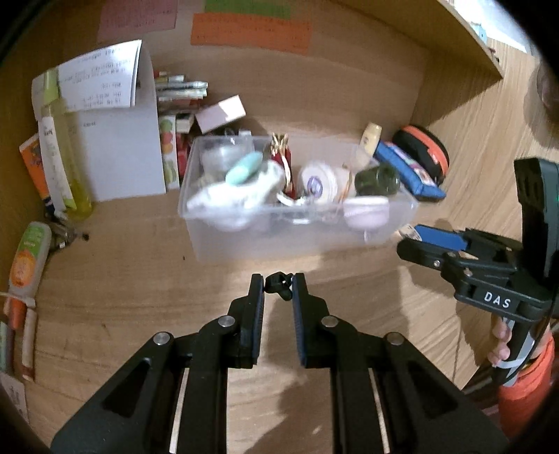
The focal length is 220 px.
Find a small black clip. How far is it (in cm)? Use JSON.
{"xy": [278, 284], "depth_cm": 11.5}
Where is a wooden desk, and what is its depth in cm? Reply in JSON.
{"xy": [139, 297], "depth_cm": 16.4}
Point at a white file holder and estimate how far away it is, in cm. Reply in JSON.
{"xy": [118, 149], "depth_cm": 21.0}
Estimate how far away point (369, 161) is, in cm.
29.6
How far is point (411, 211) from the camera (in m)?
0.22
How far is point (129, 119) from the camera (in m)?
0.19
